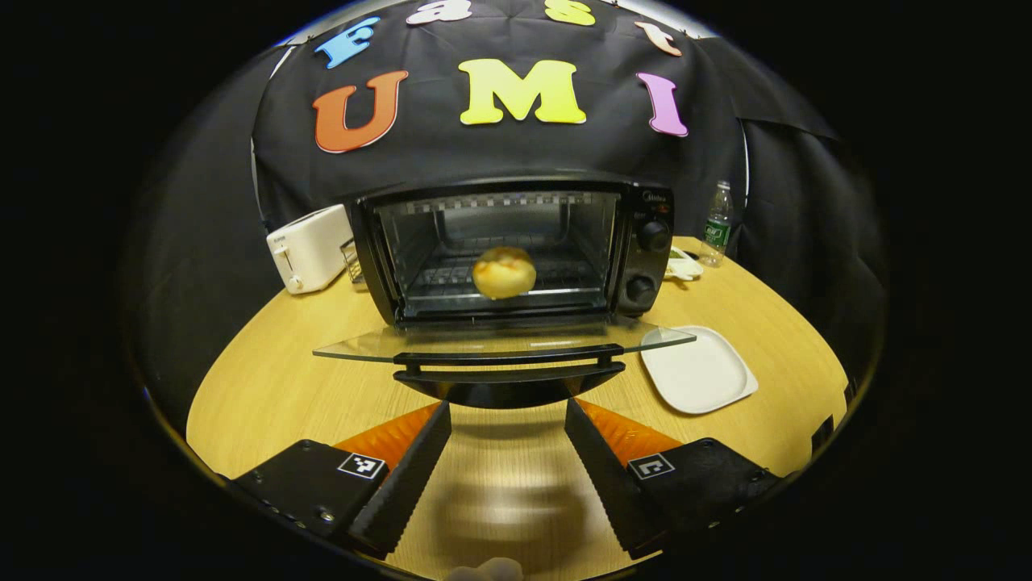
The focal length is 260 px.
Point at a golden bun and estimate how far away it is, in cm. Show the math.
Pixel: (505, 272)
Opposite edges: (472, 279), (533, 265)
Span in the image = sqrt((533 - 472)^2 + (279 - 265)^2) = 63 px
Actual span ≈ 6.2 cm
Distance from the camera = focal length * actual span / span in the image = 260 * 6.2 / 63 = 25.6 cm
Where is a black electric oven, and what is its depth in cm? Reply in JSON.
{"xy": [645, 242], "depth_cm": 21.8}
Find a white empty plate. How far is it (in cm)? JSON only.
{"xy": [697, 369], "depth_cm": 21.8}
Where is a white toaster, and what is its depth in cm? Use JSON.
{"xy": [311, 245], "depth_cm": 34.3}
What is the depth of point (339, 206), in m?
0.441
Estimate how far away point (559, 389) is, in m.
0.117
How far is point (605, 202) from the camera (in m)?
0.236
